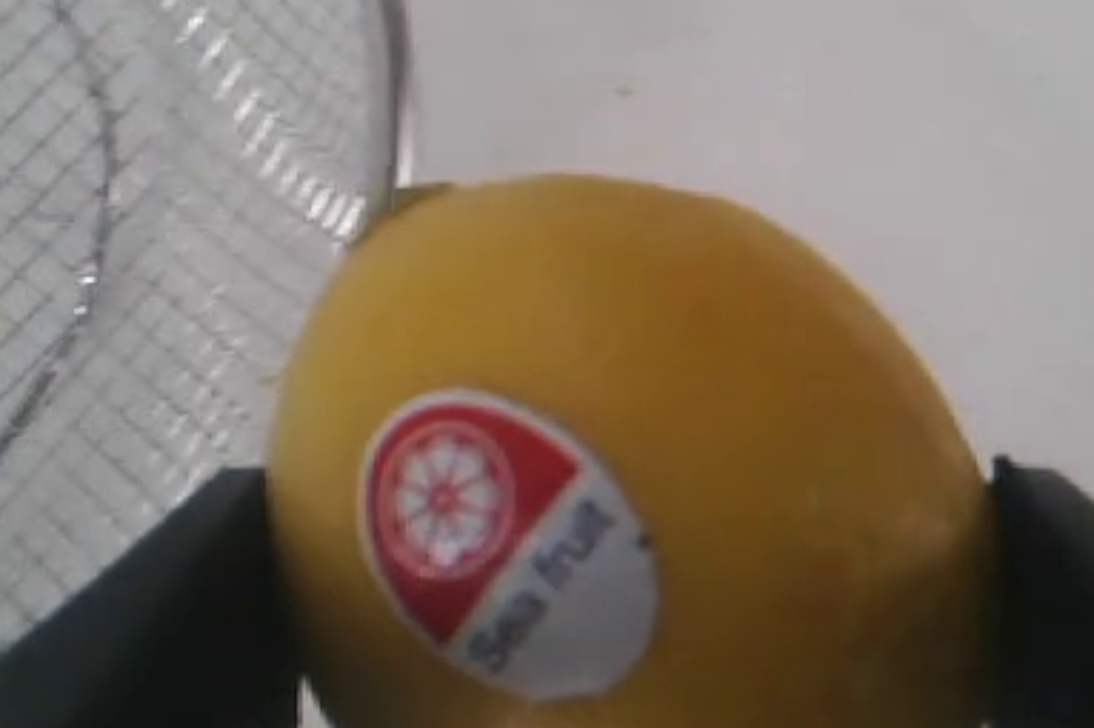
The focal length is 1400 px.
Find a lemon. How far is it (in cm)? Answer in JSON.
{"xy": [632, 512], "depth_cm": 9.2}
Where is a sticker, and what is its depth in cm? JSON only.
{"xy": [504, 543], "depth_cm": 9.2}
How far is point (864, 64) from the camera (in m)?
0.310
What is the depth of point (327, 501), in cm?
9.9
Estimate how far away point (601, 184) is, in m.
0.110
